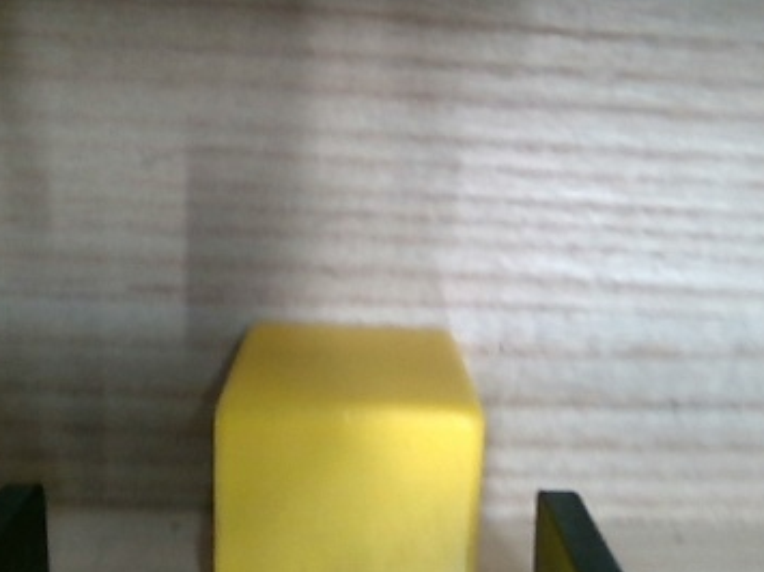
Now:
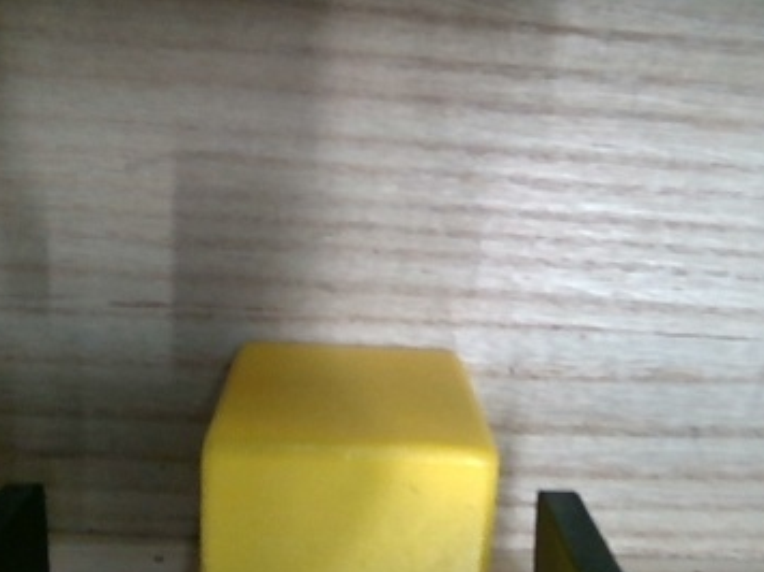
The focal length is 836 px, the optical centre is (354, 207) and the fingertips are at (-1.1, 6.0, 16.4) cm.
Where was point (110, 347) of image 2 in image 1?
[129, 328]
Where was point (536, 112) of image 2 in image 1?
[521, 107]
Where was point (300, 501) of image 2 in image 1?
[305, 468]
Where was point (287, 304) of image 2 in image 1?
[292, 287]
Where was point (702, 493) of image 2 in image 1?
[682, 463]
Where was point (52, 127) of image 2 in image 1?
[74, 126]
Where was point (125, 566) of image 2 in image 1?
[145, 532]
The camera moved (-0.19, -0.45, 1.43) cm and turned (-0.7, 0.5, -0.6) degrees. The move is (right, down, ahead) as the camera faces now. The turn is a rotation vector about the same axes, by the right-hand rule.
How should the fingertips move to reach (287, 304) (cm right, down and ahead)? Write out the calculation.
Same point in image 1: (292, 287)
Lens distortion: small
Corrected for the turn = (292, 287) rotated by (0.7, -0.5, 0.6) degrees = (284, 276)
Disparity in y = 276 − 304 = -28 px
Pixels from centre = 276 − 207 = 69 px
Depth = (focal length × move down − pixels from centre × move ahead) / disparity = (836 × (-0.45) − 69 × 1.43) / (-28) = (-376.2 − 98.67) / (-28) = -474.87 / (-28) = 17.0 cm
Right of the camera = (x − centre x) × depth / focal length = (287 − 354) × 17.0 / 836 = -1.4 cm
Down from the camera = (y − centre y) × depth / focal length = (304 − 207) × 17.0 / 836 = 2.0 cm
Offset = (right, down, depth) − fingertips = (-1.4, 2.0, 17.0) − (-1.1, 6.0, 16.4) = (-0.3, -4.0, 0.6) cm
Between the fingers? no
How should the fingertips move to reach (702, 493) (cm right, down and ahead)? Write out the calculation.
Same point in image 1: (682, 463)
Lens distortion: small
Corrected for the turn = (682, 463) rotated by (0.7, -0.5, 0.6) degrees = (670, 454)
Disparity in y = 454 − 493 = -39 px
Pixels from centre = 454 − 207 = 247 px
Depth = (focal length × move down − pixels from centre × move ahead) / disparity = (836 × (-0.45) − 247 × 1.43) / (-39) = (-376.2 − 353.21) / (-39) = -729.41 / (-39) = 18.7 cm
Right of the camera ≈ 7.9 cm
Down from the camera ≈ 6.5 cm
Offset = (right, down, depth) − fingertips = (7.9, 6.5, 18.7) − (-1.1, 6.0, 16.4) = (9.0, 0.5, 2.3) cm
Between the fingers? no
